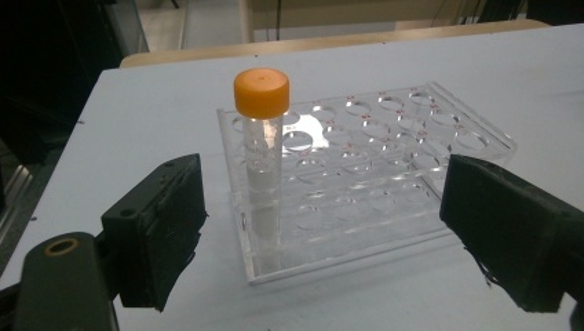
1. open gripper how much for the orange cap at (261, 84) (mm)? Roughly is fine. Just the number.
19
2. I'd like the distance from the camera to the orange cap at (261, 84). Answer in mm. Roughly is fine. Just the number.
107
